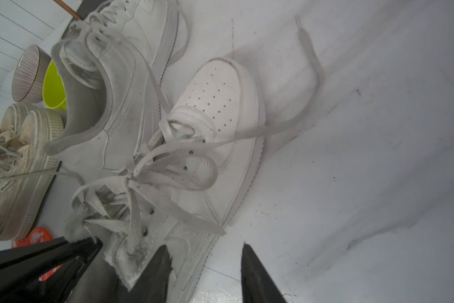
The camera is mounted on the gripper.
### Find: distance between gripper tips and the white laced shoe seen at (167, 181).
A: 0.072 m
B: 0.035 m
A

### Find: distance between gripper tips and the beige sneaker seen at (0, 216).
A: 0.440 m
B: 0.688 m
A

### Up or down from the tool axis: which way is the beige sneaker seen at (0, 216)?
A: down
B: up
A

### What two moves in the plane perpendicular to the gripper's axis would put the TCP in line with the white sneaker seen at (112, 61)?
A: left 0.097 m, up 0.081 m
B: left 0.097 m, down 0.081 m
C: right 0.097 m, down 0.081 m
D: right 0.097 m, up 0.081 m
A

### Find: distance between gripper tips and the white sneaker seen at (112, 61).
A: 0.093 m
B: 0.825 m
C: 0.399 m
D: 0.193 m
D

